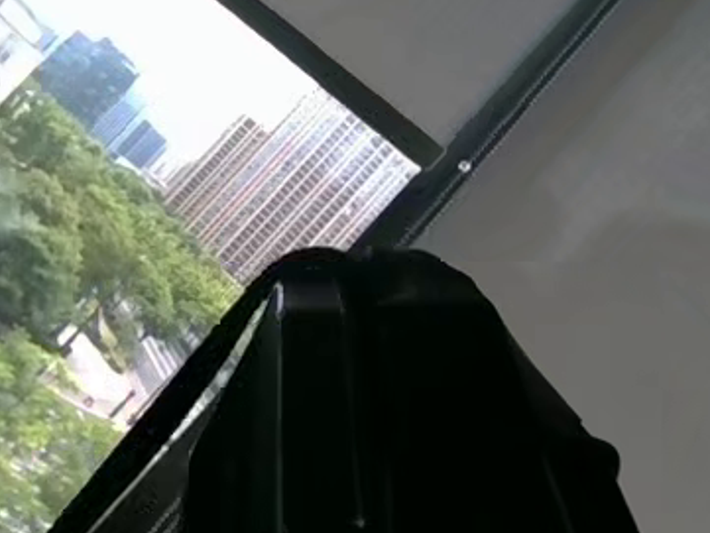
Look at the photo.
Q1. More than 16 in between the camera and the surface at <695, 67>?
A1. Yes.

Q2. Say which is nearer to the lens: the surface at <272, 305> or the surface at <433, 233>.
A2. surface at <272, 305>

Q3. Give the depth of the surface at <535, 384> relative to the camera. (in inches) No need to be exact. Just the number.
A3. 3

